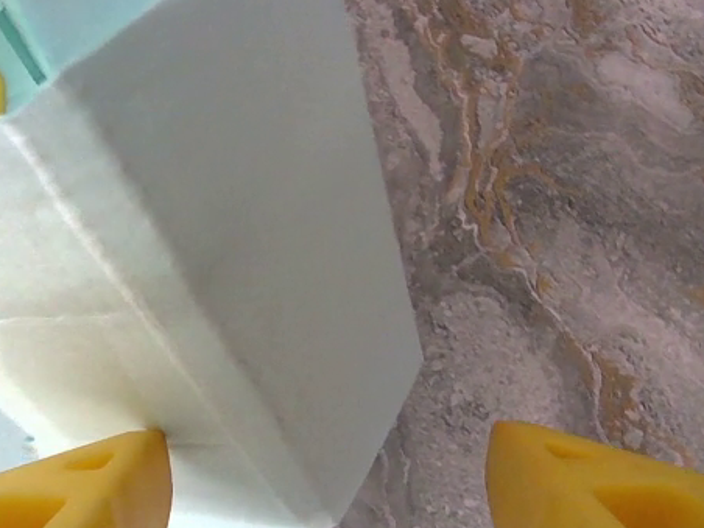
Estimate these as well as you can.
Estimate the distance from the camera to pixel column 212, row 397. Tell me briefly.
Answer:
8.3 cm, roughly.
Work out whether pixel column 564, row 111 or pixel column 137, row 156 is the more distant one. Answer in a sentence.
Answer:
I'd go with pixel column 564, row 111.
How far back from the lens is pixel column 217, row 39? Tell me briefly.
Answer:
Around 6.5 cm.
